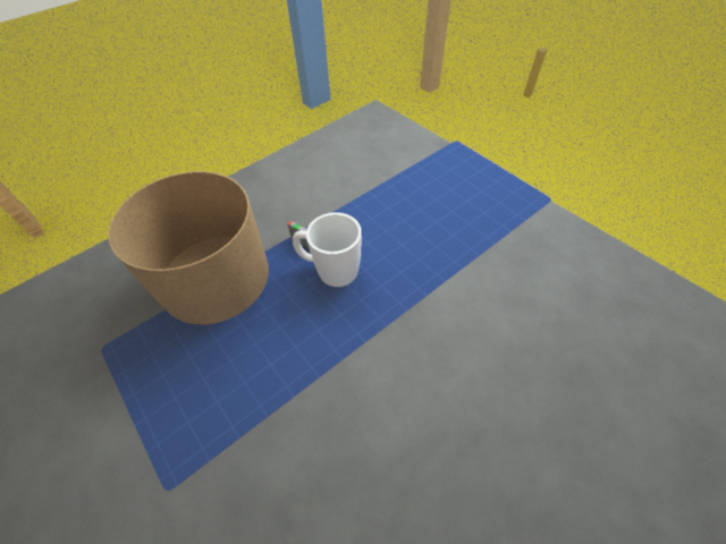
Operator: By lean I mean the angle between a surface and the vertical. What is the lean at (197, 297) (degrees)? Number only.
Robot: 2
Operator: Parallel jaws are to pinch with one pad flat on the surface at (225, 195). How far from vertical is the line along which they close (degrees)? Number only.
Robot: 89
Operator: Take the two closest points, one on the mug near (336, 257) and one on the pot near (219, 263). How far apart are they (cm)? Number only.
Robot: 4.2
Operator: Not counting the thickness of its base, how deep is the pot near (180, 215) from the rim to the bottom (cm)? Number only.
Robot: 12.6
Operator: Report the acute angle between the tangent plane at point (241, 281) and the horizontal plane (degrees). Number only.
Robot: 88
